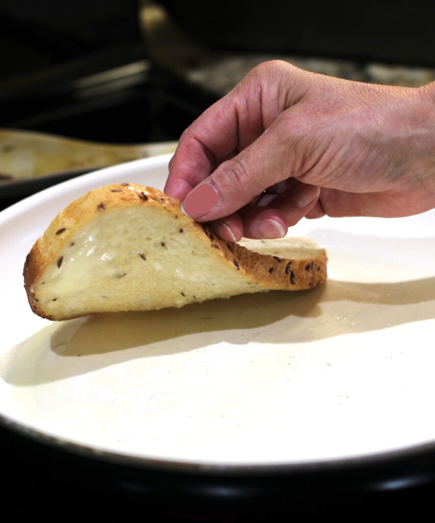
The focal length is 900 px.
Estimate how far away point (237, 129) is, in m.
0.413
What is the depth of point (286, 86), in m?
0.384
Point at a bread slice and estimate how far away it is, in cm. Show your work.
Location: (151, 258)
Edges: (28, 256), (325, 260)
Span in the image = √((325 − 28)² + (260 − 256)²) = 297 px
Physical span ≈ 11.8 cm
Distance = focal length × physical span ÷ span in the image = 900 × 11.8 ÷ 297 = 35.8 cm
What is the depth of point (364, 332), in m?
0.373
